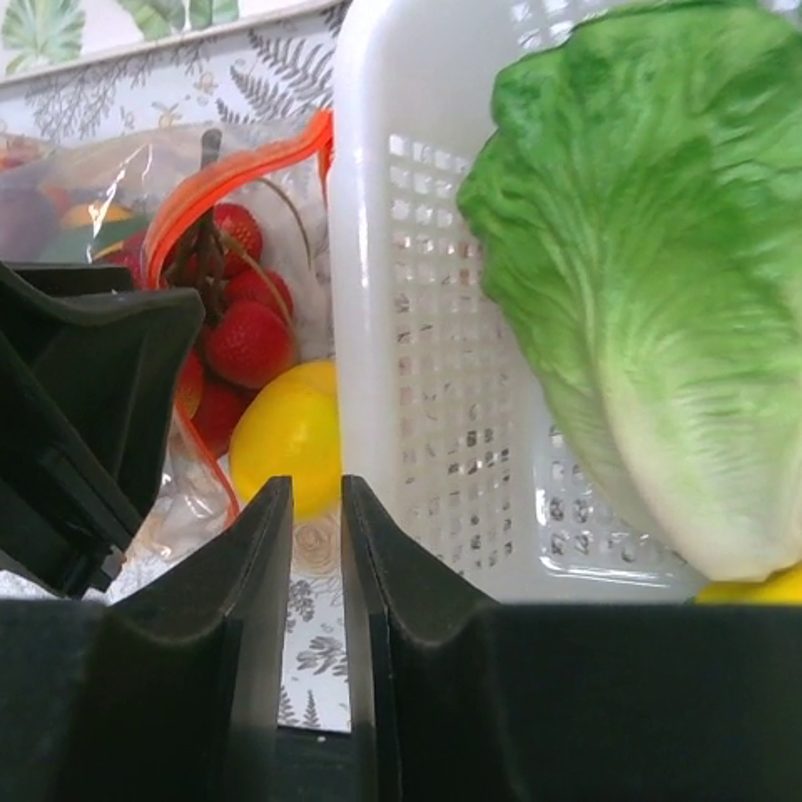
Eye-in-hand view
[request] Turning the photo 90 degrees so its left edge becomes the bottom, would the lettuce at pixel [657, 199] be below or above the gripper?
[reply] Above
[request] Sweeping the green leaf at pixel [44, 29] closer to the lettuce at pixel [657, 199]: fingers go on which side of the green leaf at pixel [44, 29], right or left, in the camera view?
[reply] Left
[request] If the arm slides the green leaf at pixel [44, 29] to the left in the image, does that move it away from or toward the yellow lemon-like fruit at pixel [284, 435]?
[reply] Away from
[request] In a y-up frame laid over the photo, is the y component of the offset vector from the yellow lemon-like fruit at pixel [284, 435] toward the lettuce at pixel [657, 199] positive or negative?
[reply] Positive
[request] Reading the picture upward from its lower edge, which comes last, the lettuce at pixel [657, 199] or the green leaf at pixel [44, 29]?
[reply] The green leaf
